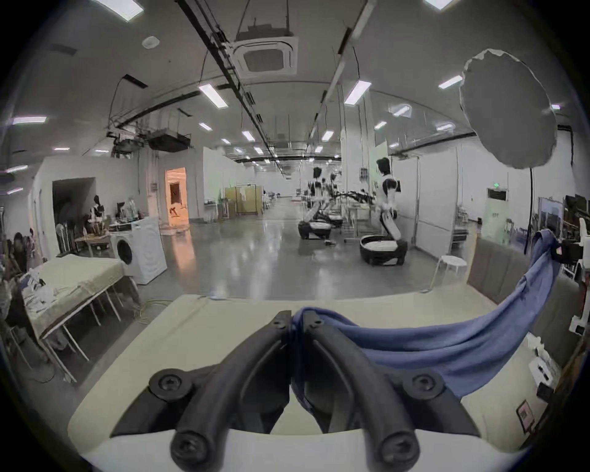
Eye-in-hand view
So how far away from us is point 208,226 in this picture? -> approximately 5.63m
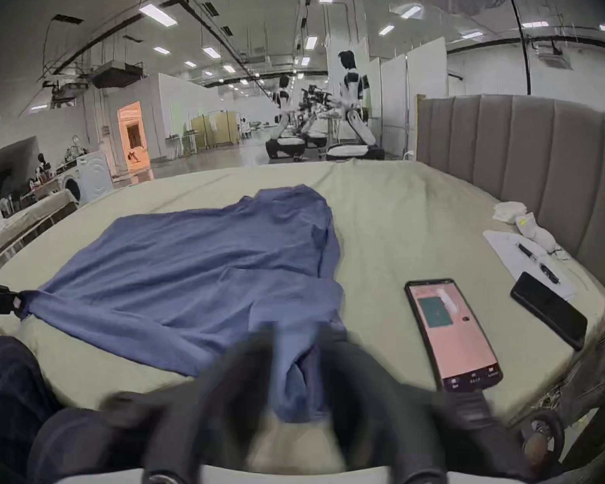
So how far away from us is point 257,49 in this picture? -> approximately 5.84m
